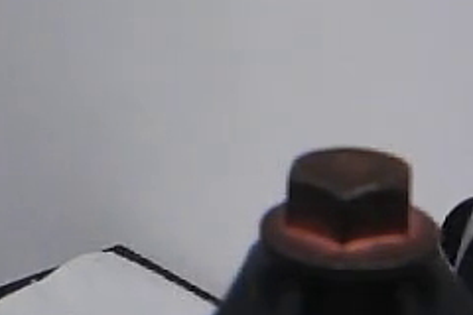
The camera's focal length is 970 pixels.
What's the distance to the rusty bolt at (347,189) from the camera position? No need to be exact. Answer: approx. 11 cm
